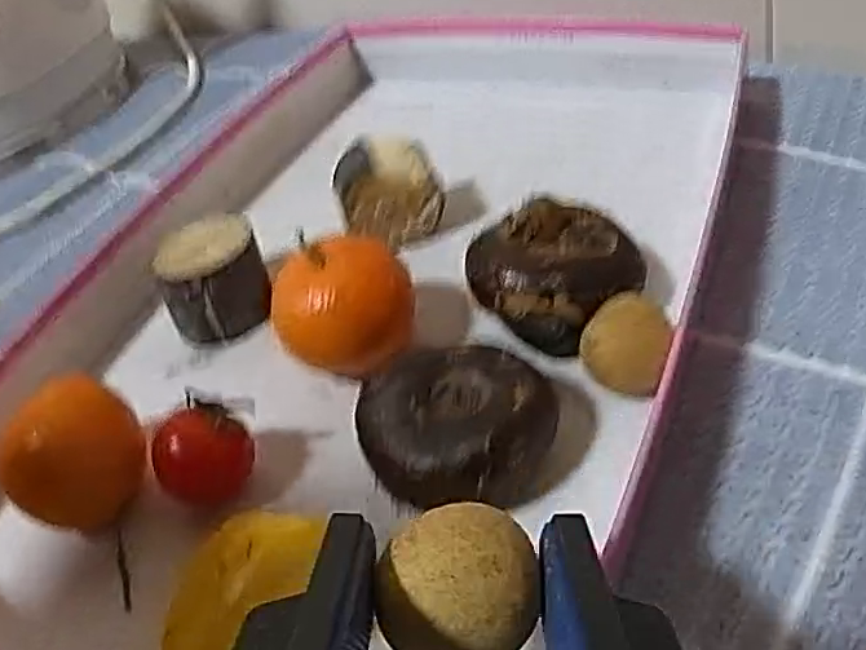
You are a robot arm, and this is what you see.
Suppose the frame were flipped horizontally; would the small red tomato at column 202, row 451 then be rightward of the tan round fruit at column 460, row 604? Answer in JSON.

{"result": "yes"}

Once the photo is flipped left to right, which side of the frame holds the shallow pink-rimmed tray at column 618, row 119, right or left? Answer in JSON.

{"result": "left"}

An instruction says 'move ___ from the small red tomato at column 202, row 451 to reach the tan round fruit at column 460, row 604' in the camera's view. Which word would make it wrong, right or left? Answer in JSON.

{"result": "left"}

